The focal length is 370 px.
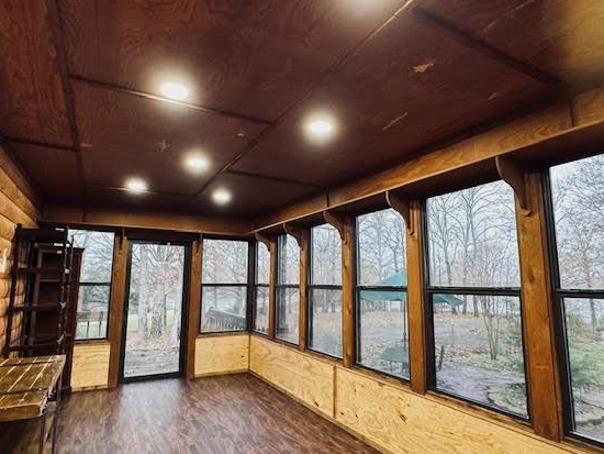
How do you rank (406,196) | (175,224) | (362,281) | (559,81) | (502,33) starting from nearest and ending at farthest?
(502,33) → (559,81) → (406,196) → (362,281) → (175,224)

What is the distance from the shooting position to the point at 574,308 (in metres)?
2.19

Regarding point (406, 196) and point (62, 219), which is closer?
point (406, 196)

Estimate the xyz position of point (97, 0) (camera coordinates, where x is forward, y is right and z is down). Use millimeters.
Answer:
(1401, -760, -839)

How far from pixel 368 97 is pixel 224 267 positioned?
4.61 m

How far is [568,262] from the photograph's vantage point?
7.33 feet

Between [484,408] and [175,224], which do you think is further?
[175,224]

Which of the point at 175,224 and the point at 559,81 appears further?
the point at 175,224

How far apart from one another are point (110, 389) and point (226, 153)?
13.0ft

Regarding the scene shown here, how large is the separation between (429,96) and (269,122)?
1006 millimetres

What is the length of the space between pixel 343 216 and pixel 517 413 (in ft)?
7.66

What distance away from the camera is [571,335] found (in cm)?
219

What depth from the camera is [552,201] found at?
7.64ft

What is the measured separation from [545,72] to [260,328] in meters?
5.14

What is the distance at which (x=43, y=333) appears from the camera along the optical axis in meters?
4.20

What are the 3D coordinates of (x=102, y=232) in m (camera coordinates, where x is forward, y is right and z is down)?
(5.46, -2.91, 0.08)

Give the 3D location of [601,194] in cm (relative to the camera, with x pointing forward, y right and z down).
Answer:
(214, 171, -19)

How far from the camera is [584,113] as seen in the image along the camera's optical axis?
6.72 feet

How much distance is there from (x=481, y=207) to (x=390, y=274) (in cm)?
108

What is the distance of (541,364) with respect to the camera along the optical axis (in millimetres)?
2218

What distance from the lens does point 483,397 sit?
2625 mm

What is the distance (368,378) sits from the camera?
11.5ft

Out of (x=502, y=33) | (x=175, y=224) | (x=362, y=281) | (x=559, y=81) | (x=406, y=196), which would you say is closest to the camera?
(x=502, y=33)
